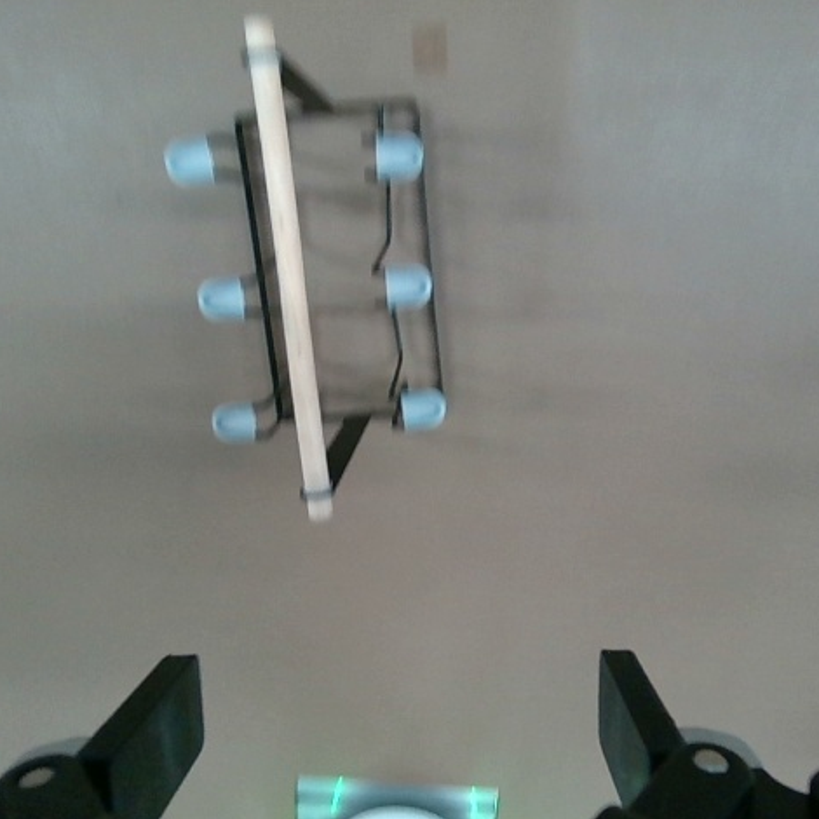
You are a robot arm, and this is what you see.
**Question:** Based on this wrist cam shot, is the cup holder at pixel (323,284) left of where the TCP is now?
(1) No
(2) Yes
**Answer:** 2

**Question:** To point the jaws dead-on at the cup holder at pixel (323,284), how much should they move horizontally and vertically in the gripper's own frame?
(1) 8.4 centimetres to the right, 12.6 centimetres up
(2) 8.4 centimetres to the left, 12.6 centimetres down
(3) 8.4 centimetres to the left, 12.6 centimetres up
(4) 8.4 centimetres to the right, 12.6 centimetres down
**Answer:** 3

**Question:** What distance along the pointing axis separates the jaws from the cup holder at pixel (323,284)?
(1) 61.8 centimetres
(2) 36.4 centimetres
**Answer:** 2

